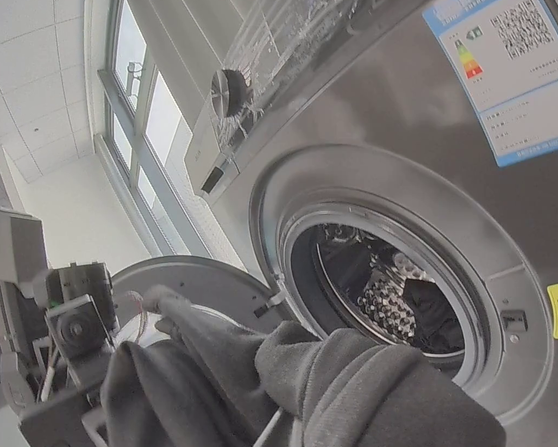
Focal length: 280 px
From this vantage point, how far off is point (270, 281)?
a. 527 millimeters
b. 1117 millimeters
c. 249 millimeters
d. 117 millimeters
a.
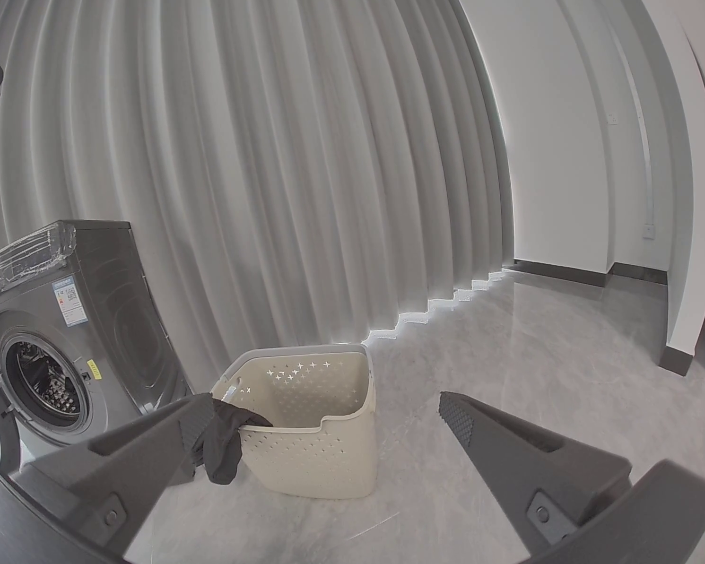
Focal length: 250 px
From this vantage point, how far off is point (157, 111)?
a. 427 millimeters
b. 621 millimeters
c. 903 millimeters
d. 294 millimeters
b.
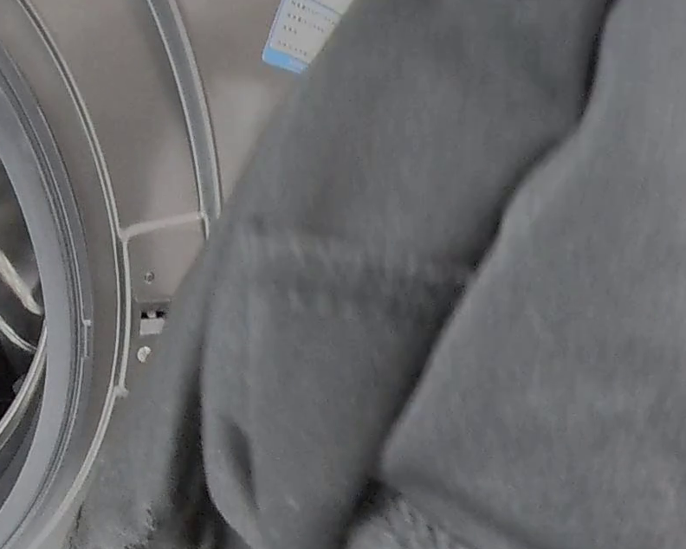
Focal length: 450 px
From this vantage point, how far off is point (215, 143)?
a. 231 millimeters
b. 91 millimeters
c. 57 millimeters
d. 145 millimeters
a.
